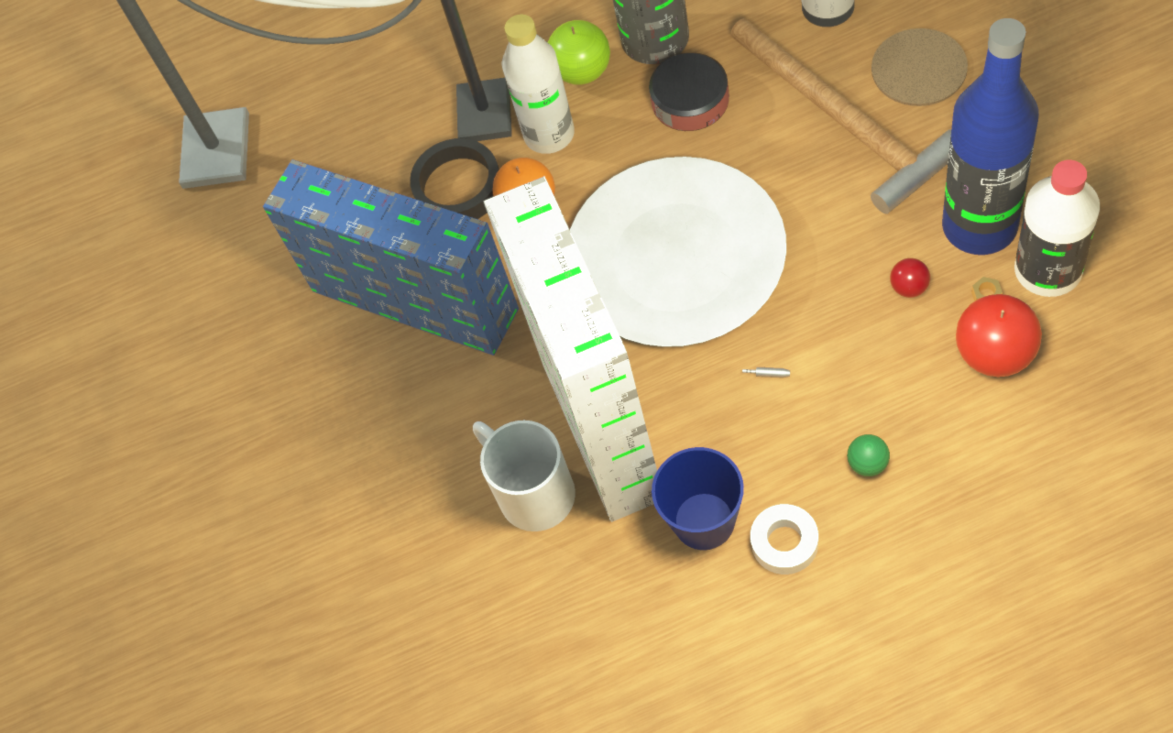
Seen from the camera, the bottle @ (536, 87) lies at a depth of 1.62 meters.
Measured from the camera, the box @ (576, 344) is 1.25 meters away.
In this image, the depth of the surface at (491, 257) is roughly 1.52 meters.
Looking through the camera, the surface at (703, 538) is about 1.43 meters away.
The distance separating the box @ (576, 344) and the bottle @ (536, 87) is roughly 0.45 meters.
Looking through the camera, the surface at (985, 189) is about 1.48 meters away.
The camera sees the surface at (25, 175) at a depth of 1.81 meters.
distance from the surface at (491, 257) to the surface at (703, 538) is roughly 0.34 meters
